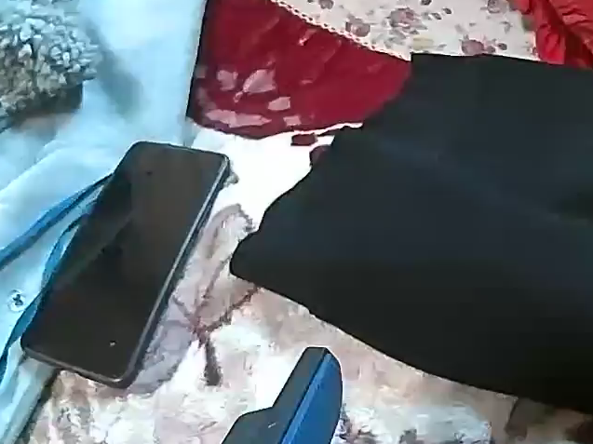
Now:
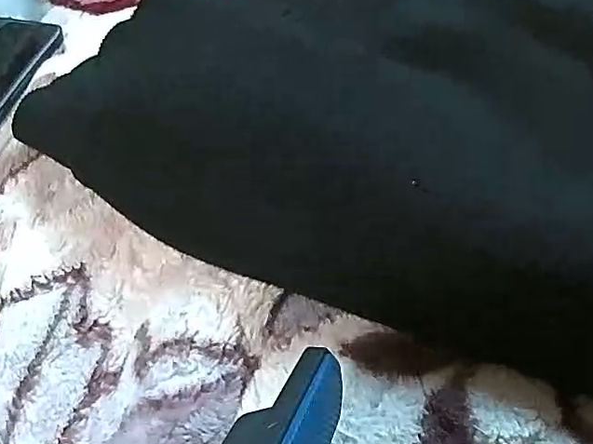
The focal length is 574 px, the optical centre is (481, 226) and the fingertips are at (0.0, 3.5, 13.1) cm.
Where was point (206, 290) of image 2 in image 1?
[463, 403]
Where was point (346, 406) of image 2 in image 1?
out of view
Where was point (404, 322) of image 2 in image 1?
[584, 405]
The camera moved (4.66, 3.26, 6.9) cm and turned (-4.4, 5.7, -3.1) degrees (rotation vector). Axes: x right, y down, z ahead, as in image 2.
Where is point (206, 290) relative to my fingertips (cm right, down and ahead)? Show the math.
Same point in image 1: (463, 403)
Lens distortion: too large to triangulate
Depth ~ 15.4 cm
Right of the camera ~ -8.1 cm
Down from the camera ~ 1.9 cm
From the fingertips = (right, down, depth) - fingertips = (-8.1, 1.9, 15.4) - (0.0, 3.5, 13.1) = (-8.1, -1.6, 2.3) cm
Is that point where the fingertips would close? no
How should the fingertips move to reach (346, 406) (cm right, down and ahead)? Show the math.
Same point in image 1: out of view, so can't triangulate
Depth ~ 14.3 cm
Right of the camera ~ -3.5 cm
Down from the camera ~ 4.7 cm
From the fingertips = (right, down, depth) - fingertips = (-3.5, 4.7, 14.3) - (0.0, 3.5, 13.1) = (-3.5, 1.2, 1.2) cm
Is that point where the fingertips would close? maybe
